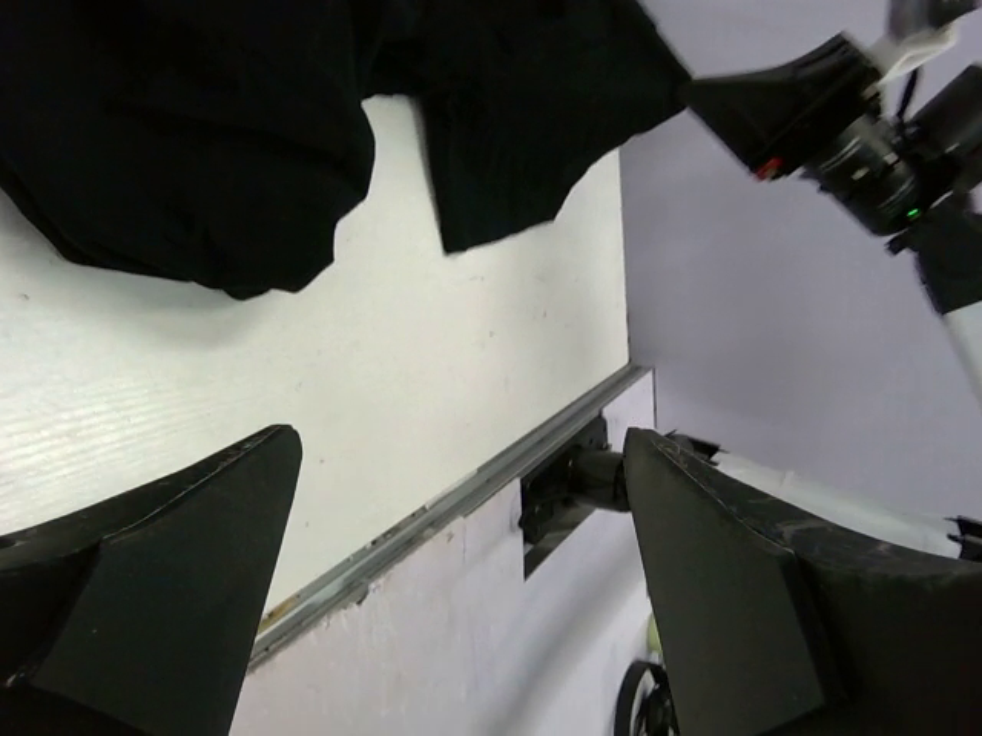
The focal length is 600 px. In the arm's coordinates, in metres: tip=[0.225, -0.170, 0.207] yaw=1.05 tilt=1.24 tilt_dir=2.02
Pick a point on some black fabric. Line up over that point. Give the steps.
Black fabric: pixel (186, 138)
Where the gripper would land: (80, 414)
Offset right in the picture ~ 0.026 m
Offset up in the picture ~ 0.118 m
Picture right, in the arm's axes = (cos(yaw), sin(yaw)) = (cos(1.05), sin(1.05)) = (0.498, 0.867)
Picture up, in the arm's axes = (-sin(yaw), cos(yaw)) = (-0.867, 0.498)
Move = offset right * picture right + offset up * picture up = 0.026 * (0.498, 0.867) + 0.118 * (-0.867, 0.498) = (-0.089, 0.081) m
New position = tip + move = (0.225, -0.170) + (-0.089, 0.081) = (0.136, -0.089) m
Distance to move = sqrt((-0.089)**2 + 0.081**2) = 0.120 m
Lined up already (within 0.02 m)? 0.120 >= 0.02, so no
